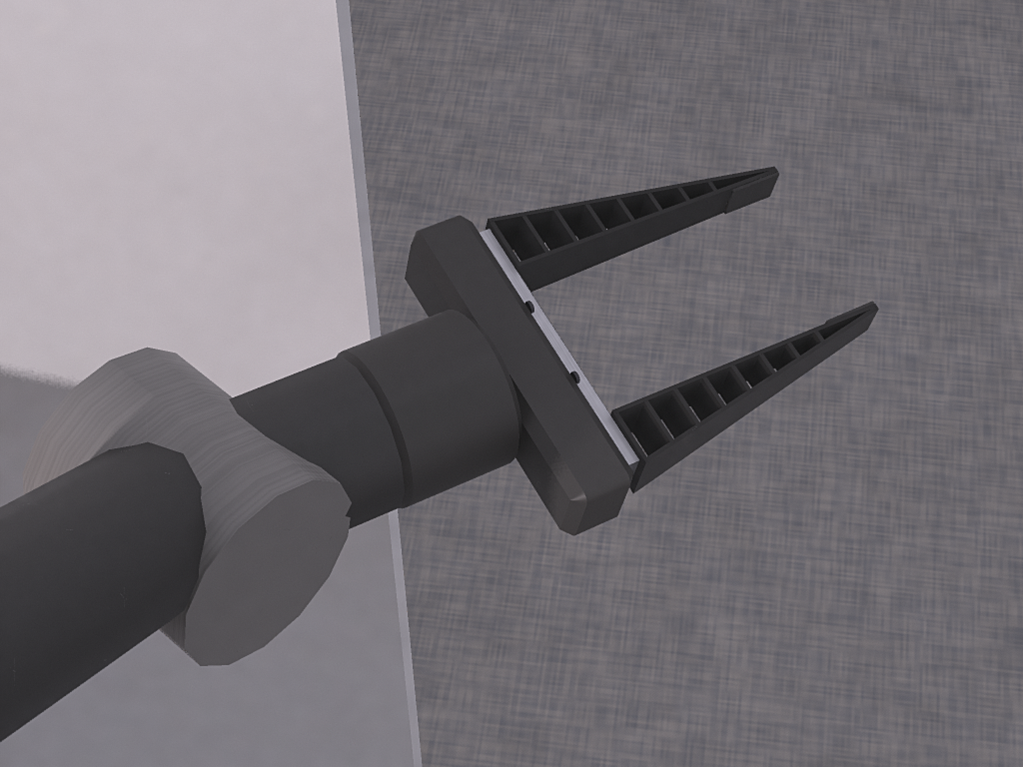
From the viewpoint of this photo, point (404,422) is 72.1 centimeters away.
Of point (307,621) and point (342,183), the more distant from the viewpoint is point (307,621).
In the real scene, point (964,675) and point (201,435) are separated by 119.0 centimeters, point to point.
